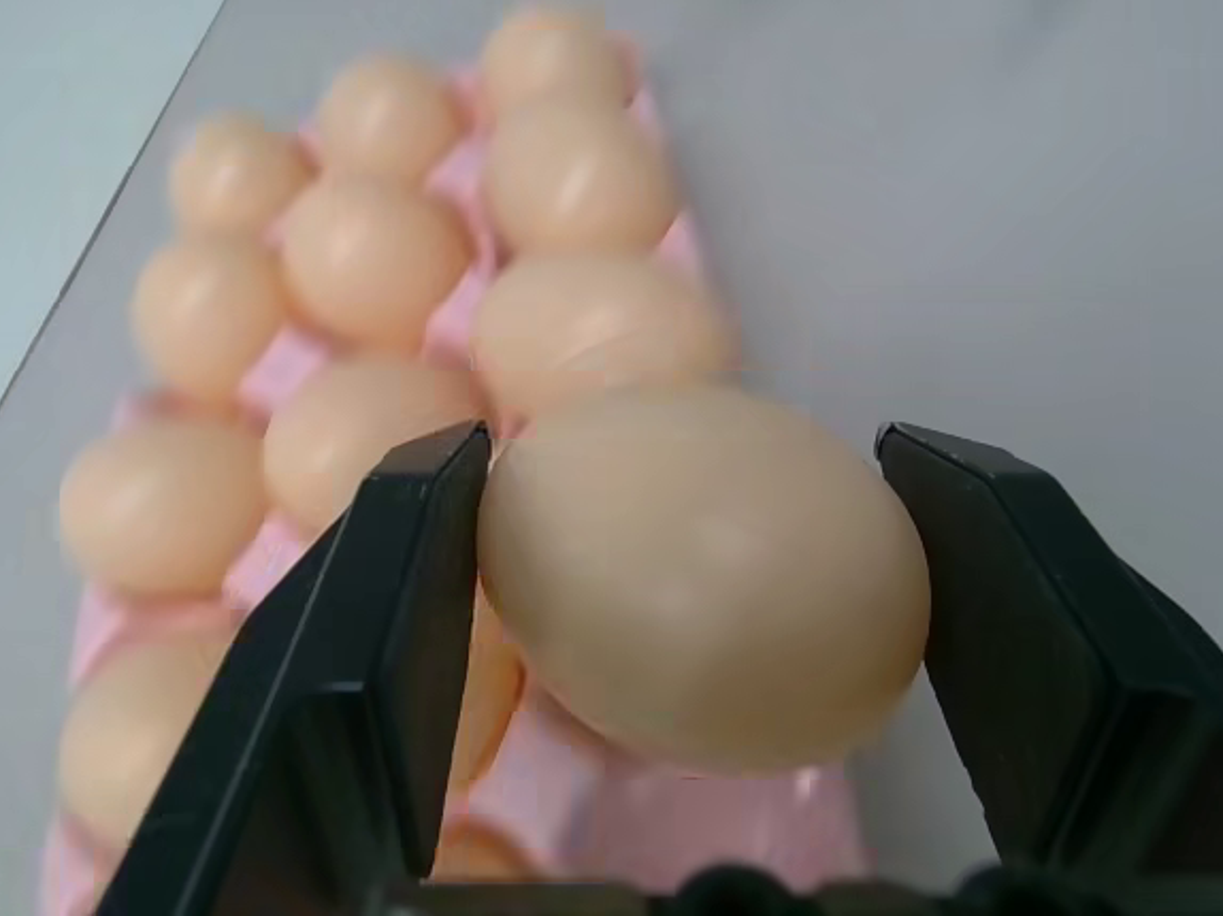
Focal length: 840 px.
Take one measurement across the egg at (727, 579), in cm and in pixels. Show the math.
Physical size ≈ 4.5 cm
Edge pixels: (484, 579), (925, 579)
Size in pixels = 925 − 484 = 441 px
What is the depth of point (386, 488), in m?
0.08
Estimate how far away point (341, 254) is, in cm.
17.1
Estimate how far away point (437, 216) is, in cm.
17.7
